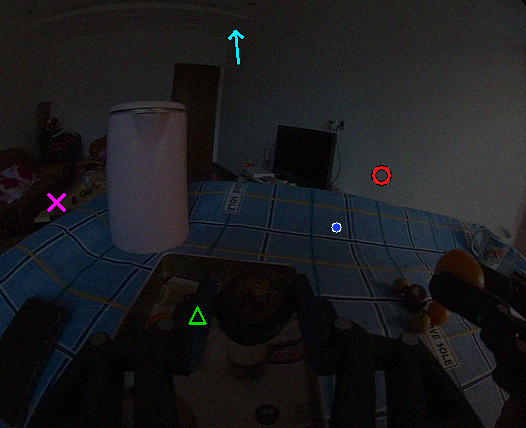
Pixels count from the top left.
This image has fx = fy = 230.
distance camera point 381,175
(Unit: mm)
roughly 1426mm

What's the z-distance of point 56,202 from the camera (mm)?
roughly 1148mm

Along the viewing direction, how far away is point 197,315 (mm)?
roughly 83mm

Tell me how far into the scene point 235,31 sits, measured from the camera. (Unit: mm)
roughly 3233mm

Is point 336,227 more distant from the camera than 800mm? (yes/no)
no

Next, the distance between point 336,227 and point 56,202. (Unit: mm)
roughly 1763mm

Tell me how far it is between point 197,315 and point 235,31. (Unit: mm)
roughly 4642mm

